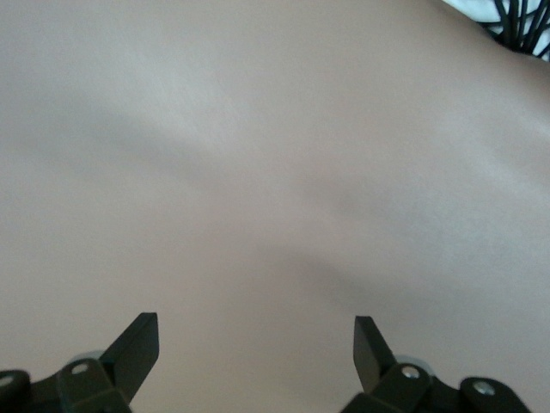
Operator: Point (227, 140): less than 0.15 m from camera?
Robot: No.
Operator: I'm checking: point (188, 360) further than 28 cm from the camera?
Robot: Yes.
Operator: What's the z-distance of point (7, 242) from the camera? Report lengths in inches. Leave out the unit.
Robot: 14.9
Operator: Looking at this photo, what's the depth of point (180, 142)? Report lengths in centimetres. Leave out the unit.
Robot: 35.1
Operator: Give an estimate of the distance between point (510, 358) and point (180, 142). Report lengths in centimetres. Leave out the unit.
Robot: 44.2
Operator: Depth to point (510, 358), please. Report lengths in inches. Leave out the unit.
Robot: 14.9
